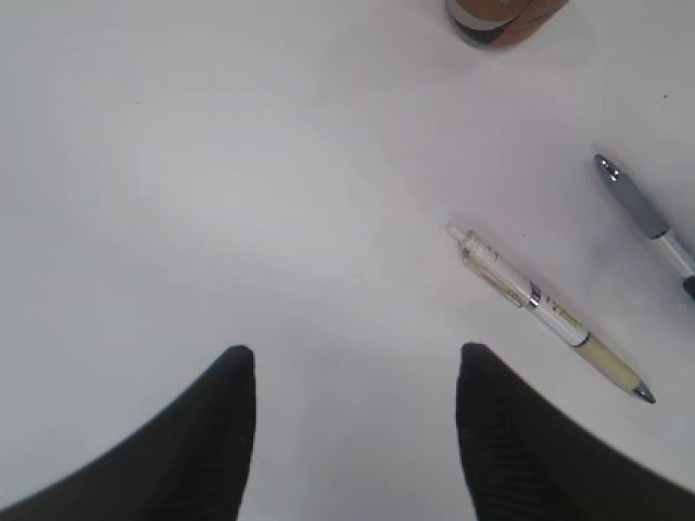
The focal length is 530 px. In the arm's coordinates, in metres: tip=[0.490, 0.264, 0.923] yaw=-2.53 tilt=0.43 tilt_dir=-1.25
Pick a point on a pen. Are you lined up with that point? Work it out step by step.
Pen: at (481, 257)
Going straight down, the gripper lands at: (314, 315)
Error right in the picture ~ 0.087 m
Error up in the picture ~ 0.030 m
Picture right, in the arm's axes = (cos(yaw), sin(yaw)) = (cos(-2.53), sin(-2.53)) = (-0.819, -0.574)
Picture up, in the arm's axes = (-sin(yaw), cos(yaw)) = (0.574, -0.819)
Move = error right * picture right + error up * picture up = 0.087 * (-0.819, -0.574) + 0.030 * (0.574, -0.819) = (-0.054, -0.075) m
Goal = tip + move = (0.490, 0.264) + (-0.054, -0.075) = (0.436, 0.189) m
Distance to move = sqrt((-0.054)**2 + (-0.075)**2) = 0.092 m
Lined up (within 0.02 m)? 0.092 >= 0.02, so no
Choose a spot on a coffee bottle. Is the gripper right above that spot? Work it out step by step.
Coffee bottle: at (493, 22)
Going straight down, the gripper lands at: (314, 315)
Error right in the picture ~ 0.084 m
Error up in the picture ~ 0.145 m
Picture right, in the arm's axes = (cos(yaw), sin(yaw)) = (cos(-2.53), sin(-2.53)) = (-0.819, -0.574)
Picture up, in the arm's axes = (-sin(yaw), cos(yaw)) = (0.574, -0.819)
Move = error right * picture right + error up * picture up = 0.084 * (-0.819, -0.574) + 0.145 * (0.574, -0.819) = (0.014, -0.167) m
Goal = tip + move = (0.490, 0.264) + (0.014, -0.167) = (0.504, 0.097) m
Distance to move = sqrt(0.014**2 + (-0.167)**2) = 0.168 m
Lined up (within 0.02 m)? 0.168 >= 0.02, so no
